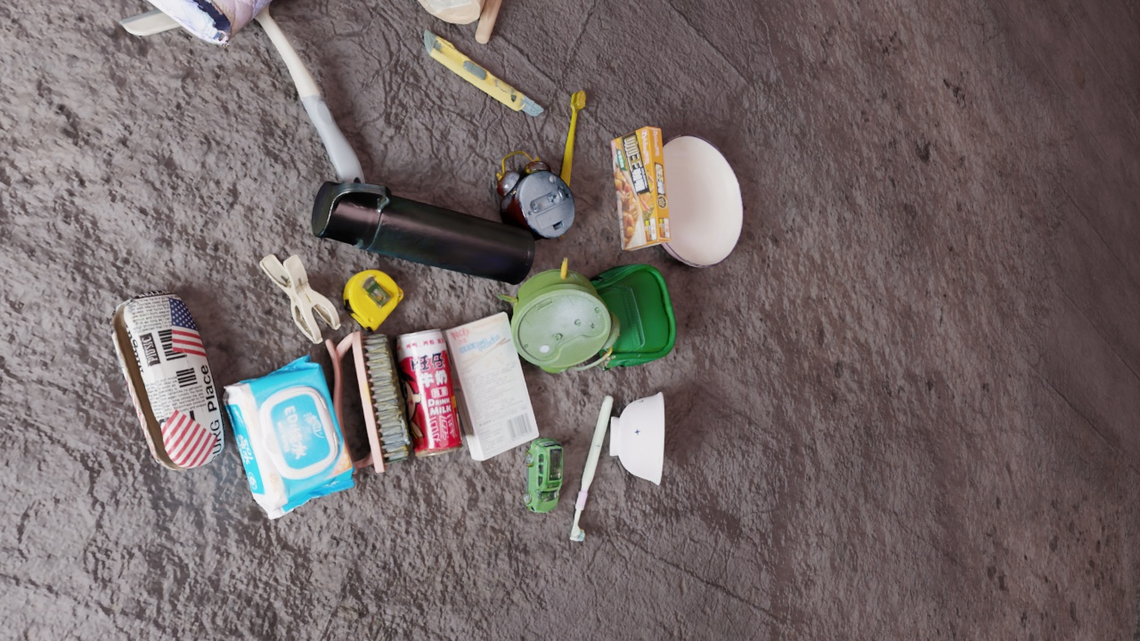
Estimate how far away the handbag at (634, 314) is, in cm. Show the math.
Edge pixels: (626, 264), (642, 364)
Physical size ≈ 13.1 cm
Size in the image = √((642 - 626)² + (364 - 264)²) = 101 px
Focal length ≈ 820 px
Distance from the camera = focal length · physical size / size in the image = 820 · 13.1 / 101 = 106.4 cm
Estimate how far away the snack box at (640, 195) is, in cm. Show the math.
Edge pixels: (635, 130), (646, 247)
Physical size ≈ 15.7 cm
Size in the image = √((646 - 635)² + (247 - 130)²) = 118 px
Distance from the camera = focal length · physical size / size in the image = 820 · 15.7 / 118 = 109.1 cm
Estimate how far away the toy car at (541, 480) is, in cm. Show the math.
Edge pixels: (544, 437), (543, 513)
Physical size ≈ 9.0 cm
Size in the image = √((544 - 543)² + (513 - 437)²) = 76 px
Distance from the camera = focal length · physical size / size in the image = 820 · 9.0 / 76 = 97.1 cm
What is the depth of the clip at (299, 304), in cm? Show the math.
Edge pixels: (262, 258), (322, 340)
Physical size ≈ 10.3 cm
Size in the image = √((322 - 262)² + (340 - 258)²) = 102 px
Distance from the camera = focal length · physical size / size in the image = 820 · 10.3 / 102 = 82.8 cm
